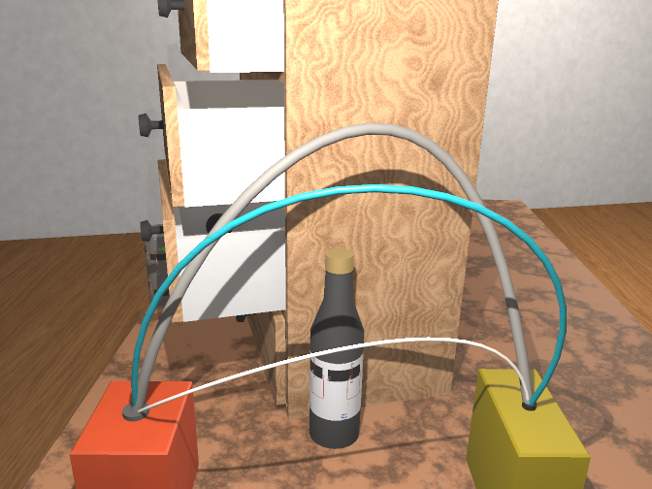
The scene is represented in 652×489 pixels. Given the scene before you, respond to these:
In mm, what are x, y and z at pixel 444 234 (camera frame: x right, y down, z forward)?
(139, -12, 664)

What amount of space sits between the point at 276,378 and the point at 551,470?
32.8cm

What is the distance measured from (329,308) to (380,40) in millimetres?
277

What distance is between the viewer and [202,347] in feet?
2.770

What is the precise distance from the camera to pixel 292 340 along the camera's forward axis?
0.657 meters

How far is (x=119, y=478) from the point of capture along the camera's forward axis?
1.619 ft

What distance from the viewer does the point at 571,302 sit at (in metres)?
1.007

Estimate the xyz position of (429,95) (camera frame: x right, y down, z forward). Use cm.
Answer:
(10.8, -15.6, 59.6)

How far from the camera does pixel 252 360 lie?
32.13 inches

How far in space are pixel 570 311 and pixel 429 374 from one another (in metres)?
0.375

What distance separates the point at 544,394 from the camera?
554mm

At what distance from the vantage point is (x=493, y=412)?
0.545 m

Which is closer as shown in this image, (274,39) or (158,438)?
(158,438)

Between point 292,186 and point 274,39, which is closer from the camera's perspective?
point 274,39

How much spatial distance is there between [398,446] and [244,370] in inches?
9.75

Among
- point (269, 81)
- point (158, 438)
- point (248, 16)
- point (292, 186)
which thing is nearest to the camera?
point (158, 438)

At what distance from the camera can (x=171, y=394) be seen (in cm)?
55.9

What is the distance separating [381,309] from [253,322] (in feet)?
0.784

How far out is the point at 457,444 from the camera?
66.3cm

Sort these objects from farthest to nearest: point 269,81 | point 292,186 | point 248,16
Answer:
point 269,81 > point 292,186 > point 248,16

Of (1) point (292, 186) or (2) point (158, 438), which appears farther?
(1) point (292, 186)

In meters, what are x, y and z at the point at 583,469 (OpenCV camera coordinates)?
(0.218, 0.191, 0.483)

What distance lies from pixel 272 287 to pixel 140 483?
0.241 m
